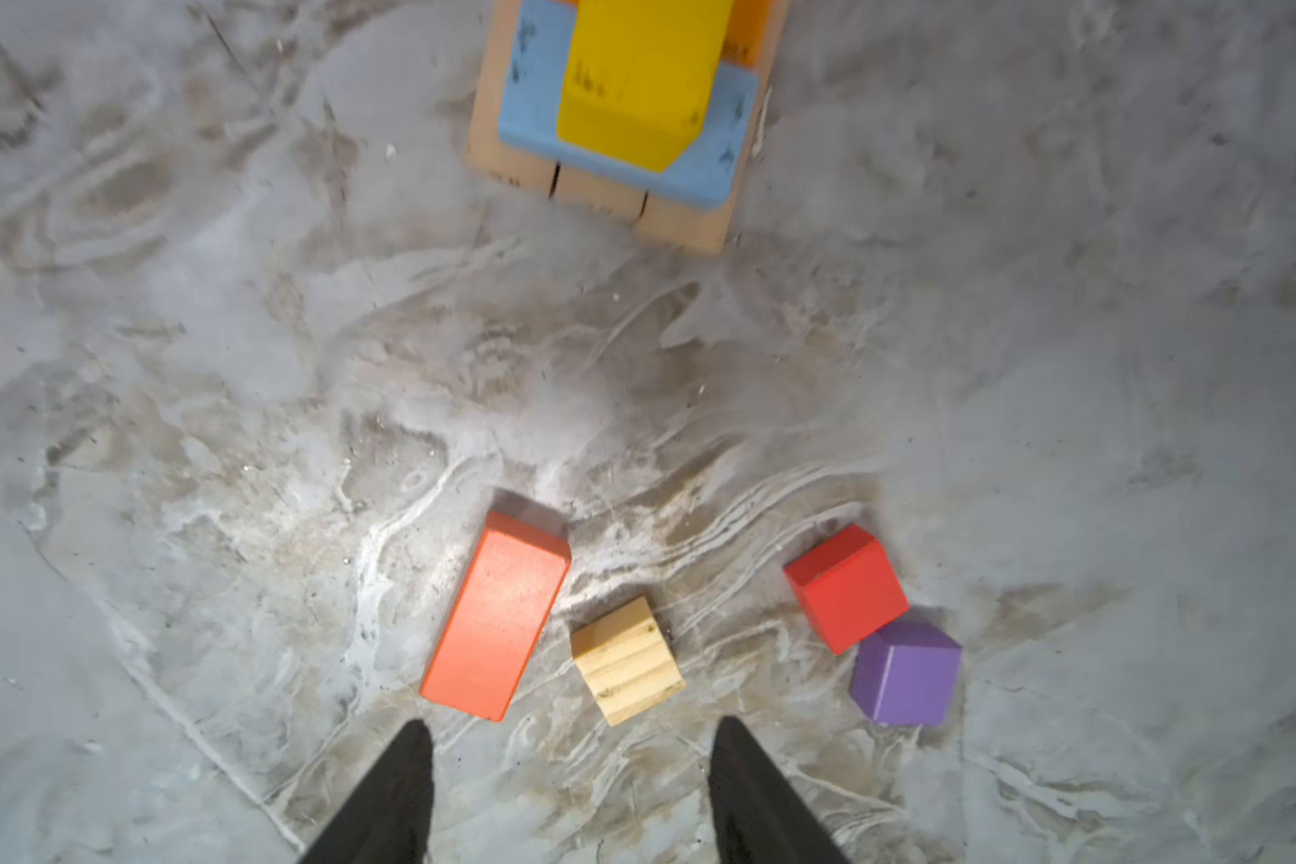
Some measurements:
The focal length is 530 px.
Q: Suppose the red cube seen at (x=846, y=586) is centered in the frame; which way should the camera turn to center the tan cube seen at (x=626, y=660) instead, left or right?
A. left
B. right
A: A
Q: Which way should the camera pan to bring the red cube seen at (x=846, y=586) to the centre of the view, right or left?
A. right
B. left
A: A
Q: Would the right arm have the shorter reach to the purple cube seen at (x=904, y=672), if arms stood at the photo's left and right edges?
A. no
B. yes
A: B
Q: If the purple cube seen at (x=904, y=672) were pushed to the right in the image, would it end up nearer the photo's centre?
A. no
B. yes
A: A
